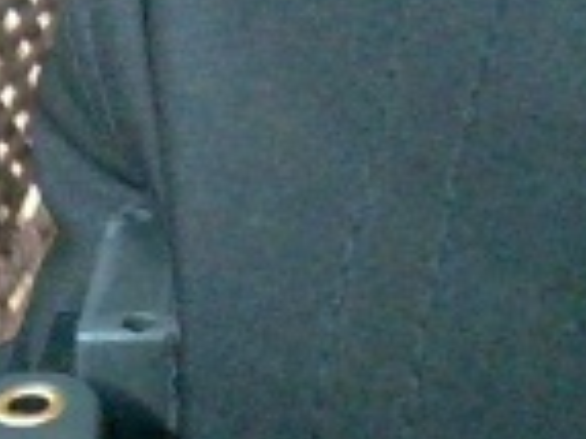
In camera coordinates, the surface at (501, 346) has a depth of 0.07 meters.
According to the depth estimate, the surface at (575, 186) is 0.06 meters from the camera.
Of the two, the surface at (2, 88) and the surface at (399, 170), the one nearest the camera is the surface at (399, 170).
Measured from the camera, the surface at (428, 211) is 0.07 meters away.
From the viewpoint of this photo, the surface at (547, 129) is 0.07 meters away.
